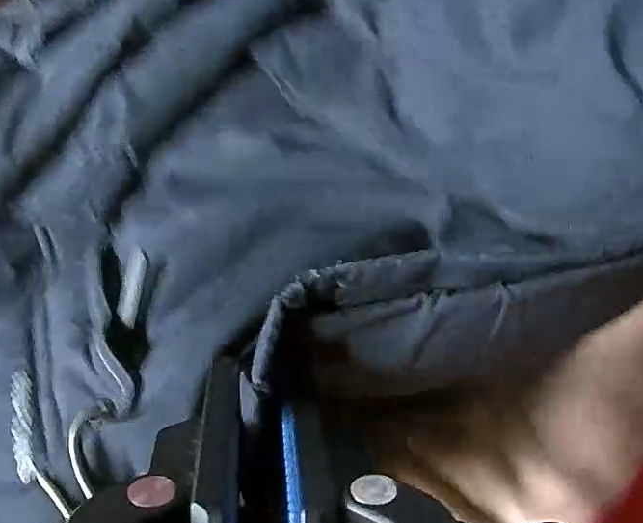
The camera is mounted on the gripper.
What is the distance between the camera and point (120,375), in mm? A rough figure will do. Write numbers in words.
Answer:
Two hundred four millimetres
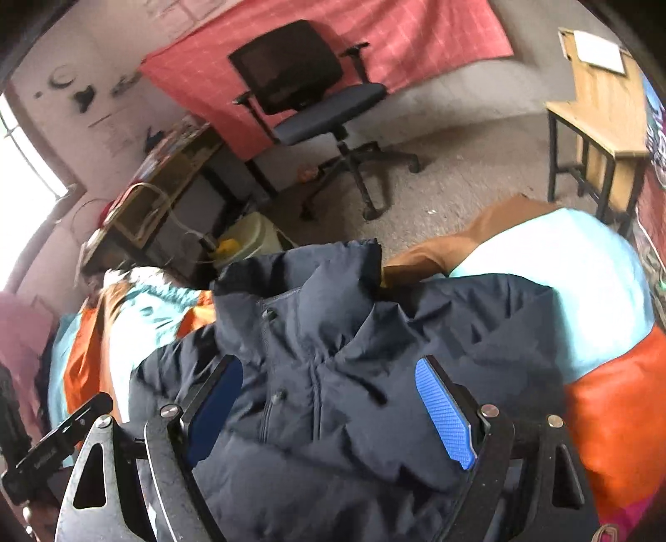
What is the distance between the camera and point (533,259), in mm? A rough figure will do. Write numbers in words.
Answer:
One hundred ninety-two millimetres
